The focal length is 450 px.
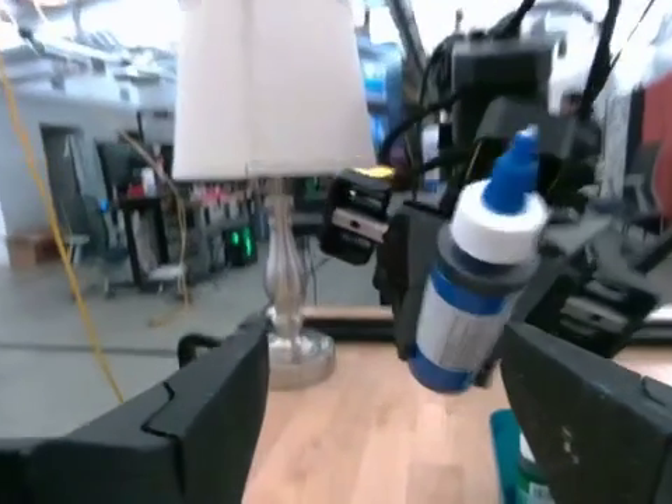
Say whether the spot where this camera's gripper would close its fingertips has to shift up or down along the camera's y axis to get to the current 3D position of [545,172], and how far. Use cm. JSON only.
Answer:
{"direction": "up", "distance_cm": 5.9}

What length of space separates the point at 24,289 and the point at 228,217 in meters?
2.140

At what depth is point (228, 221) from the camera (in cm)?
470.3

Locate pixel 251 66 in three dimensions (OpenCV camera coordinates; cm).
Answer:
(-8.4, -18.4, 45.0)

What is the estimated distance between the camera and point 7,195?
5.166 m

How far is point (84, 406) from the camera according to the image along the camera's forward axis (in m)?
2.146

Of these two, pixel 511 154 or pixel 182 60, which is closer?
pixel 511 154

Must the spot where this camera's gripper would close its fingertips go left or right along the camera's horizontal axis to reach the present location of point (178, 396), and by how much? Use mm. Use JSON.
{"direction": "left", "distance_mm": 35}

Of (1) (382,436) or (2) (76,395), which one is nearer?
(1) (382,436)

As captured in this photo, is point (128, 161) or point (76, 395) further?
point (128, 161)

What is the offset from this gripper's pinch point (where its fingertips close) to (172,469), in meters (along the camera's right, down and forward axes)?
(-0.032, 0.008, -0.050)

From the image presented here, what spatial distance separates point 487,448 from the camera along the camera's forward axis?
42.9 cm

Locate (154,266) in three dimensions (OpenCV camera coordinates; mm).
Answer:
(-1541, 126, 3858)

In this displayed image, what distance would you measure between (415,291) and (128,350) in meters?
2.973

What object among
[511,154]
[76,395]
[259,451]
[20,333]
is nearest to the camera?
[511,154]

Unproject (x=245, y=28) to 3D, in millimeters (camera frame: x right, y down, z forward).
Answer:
(-89, -220, 447)

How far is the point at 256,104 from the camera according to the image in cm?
45.2

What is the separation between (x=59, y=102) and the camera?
5.075 metres

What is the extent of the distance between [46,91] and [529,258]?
240.19 inches

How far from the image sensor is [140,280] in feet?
12.455

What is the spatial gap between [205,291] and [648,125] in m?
4.006

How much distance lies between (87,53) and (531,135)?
599.7cm

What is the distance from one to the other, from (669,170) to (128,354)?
4.270 m

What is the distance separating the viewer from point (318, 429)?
18.97 inches

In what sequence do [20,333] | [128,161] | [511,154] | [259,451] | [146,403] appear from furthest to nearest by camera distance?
1. [128,161]
2. [20,333]
3. [259,451]
4. [511,154]
5. [146,403]

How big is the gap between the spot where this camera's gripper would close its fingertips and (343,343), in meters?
0.605

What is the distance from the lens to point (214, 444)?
2.83 inches
